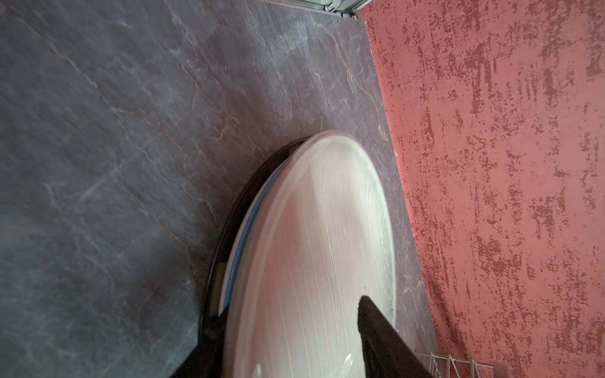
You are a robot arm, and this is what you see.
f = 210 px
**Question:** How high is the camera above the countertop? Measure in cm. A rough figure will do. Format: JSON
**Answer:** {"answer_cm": 13}

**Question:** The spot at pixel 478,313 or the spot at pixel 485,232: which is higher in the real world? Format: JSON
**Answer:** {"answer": "spot at pixel 485,232"}

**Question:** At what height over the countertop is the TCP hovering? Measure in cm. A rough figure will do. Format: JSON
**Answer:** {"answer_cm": 6}

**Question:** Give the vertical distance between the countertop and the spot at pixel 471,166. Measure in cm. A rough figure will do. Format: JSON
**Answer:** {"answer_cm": 9}

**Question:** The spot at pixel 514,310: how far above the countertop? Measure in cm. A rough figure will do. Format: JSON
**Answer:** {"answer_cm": 12}

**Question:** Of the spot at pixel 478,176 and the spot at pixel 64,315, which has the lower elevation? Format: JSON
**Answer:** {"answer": "spot at pixel 64,315"}

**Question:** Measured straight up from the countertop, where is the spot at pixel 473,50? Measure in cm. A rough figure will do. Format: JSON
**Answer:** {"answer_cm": 11}

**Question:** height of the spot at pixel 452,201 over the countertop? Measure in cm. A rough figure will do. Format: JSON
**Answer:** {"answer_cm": 6}

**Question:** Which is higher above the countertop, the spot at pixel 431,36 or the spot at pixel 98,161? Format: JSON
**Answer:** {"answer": "spot at pixel 431,36"}

